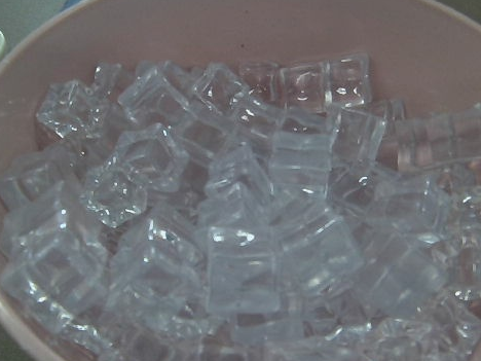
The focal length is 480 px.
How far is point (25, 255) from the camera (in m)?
0.140
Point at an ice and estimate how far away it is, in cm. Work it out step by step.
Pixel: (479, 132)
Edge pixels: (452, 113), (458, 161)
Size in the image = sqrt((458 - 452)**2 + (161 - 113)**2) = 48 px
Physical size ~ 1.9 cm
Depth = focal length * physical size / size in the image = 480 * 1.9 / 48 = 19.0 cm
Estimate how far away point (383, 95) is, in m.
0.222
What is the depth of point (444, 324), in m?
0.155
